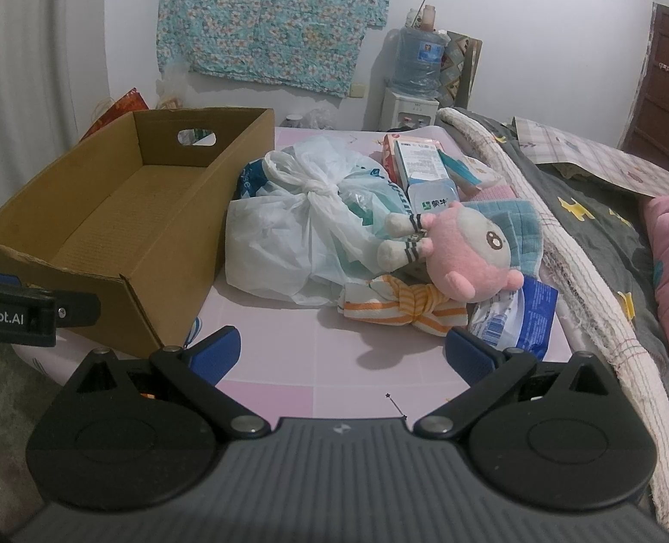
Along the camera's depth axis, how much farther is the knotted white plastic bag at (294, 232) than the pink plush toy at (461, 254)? The difference in camera distance, the knotted white plastic bag at (294, 232) minus the pink plush toy at (461, 254), is 6.3 cm.
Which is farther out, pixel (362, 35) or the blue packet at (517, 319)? Looking at pixel (362, 35) and the blue packet at (517, 319), the one further back is pixel (362, 35).
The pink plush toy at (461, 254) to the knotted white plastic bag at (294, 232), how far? distance from the pink plush toy at (461, 254) to the knotted white plastic bag at (294, 232) is roughly 15.7 cm
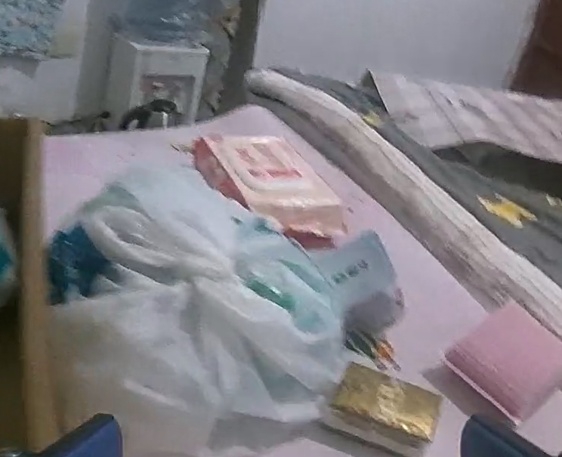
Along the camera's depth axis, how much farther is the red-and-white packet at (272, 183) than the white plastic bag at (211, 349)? The difference in camera distance, the red-and-white packet at (272, 183) minus the white plastic bag at (211, 349), is 26.4 cm.
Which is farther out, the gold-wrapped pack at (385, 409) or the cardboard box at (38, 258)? Looking at the gold-wrapped pack at (385, 409) and the cardboard box at (38, 258), the one further back is the gold-wrapped pack.
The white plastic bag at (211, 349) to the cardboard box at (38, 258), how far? distance from the white plastic bag at (211, 349) to the cardboard box at (38, 258) is roughly 11.2 cm
